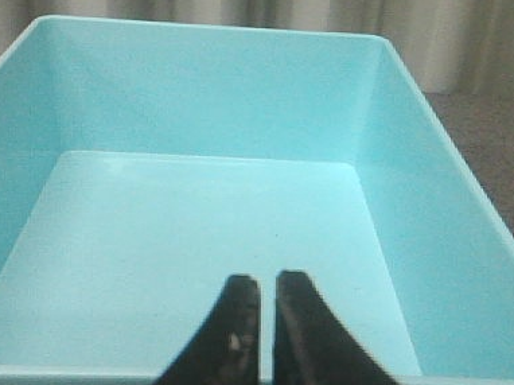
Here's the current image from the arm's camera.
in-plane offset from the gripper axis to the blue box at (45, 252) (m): left: 0.12 and down: 0.11
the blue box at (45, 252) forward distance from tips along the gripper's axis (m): 0.24
